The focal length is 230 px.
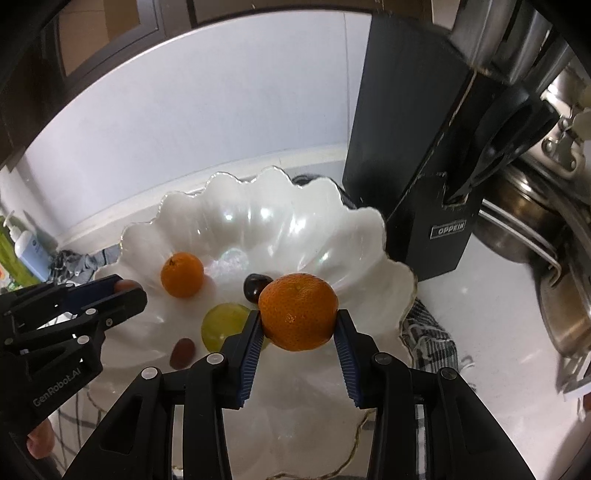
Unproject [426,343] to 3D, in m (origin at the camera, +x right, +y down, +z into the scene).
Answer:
(0.109, 0.077, 0.163)

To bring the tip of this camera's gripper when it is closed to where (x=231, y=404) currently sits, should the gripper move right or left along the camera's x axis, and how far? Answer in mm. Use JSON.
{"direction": "left", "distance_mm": 23}

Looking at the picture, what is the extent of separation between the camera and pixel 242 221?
0.785 ft

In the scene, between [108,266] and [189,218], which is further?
[189,218]

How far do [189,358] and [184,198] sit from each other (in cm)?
16.8

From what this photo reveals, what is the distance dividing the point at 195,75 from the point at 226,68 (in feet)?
0.116

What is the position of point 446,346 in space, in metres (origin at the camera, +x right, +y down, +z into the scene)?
(0.129, 0.080, 0.156)

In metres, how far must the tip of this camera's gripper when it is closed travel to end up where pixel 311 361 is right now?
0.056

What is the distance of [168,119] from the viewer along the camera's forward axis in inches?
7.91

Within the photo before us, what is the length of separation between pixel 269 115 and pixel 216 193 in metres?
0.112

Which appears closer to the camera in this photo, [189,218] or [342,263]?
[342,263]

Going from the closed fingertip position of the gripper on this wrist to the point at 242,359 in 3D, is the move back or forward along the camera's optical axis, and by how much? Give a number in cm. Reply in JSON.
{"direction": "back", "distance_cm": 5.2}

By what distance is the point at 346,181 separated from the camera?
266mm

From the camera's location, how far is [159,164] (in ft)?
0.797

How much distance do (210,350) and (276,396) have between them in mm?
61

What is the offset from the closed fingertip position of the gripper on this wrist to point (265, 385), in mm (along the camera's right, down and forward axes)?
(-27, 66, 26)

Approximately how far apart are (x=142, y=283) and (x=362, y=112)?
0.903 ft

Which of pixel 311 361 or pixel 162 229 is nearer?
pixel 311 361

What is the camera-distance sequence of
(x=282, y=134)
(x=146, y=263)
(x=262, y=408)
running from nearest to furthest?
(x=262, y=408) → (x=146, y=263) → (x=282, y=134)

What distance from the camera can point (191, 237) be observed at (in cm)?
23.5

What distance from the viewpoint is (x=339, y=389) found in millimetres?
132

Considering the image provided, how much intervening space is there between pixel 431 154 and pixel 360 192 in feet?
0.378

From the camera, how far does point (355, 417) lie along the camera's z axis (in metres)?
0.099

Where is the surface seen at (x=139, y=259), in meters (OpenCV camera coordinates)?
(-0.173, 0.006, 0.204)

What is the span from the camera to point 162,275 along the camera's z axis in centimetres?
19.5

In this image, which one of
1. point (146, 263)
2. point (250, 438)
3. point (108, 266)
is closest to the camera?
point (250, 438)

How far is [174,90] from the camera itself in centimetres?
17.6
